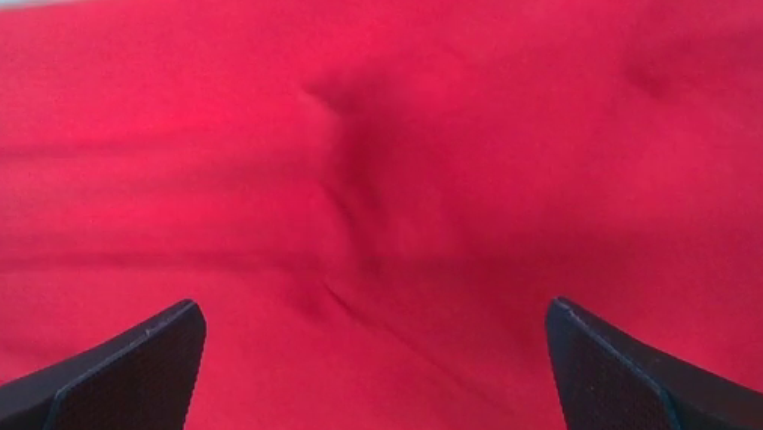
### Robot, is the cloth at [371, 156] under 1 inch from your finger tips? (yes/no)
no

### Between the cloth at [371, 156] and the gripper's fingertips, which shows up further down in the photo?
the gripper's fingertips

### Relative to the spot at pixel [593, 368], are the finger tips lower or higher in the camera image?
higher

